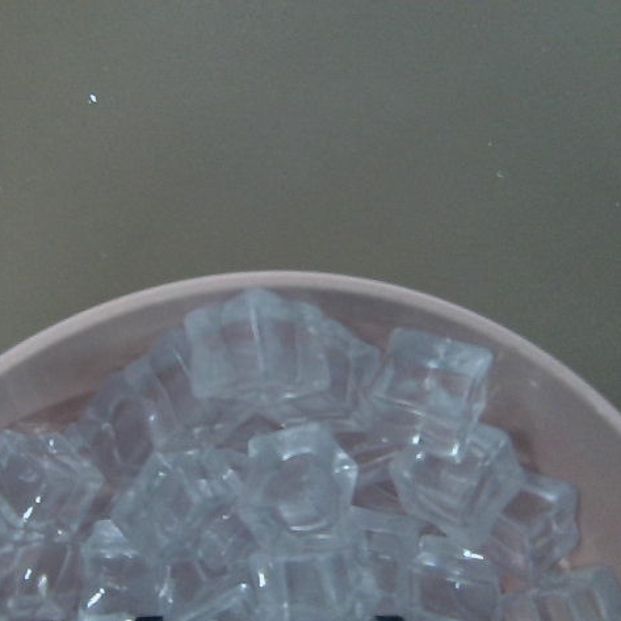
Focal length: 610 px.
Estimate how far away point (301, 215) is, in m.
0.228
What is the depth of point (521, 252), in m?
0.233
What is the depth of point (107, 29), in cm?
23.2
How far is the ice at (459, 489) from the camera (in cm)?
14.1
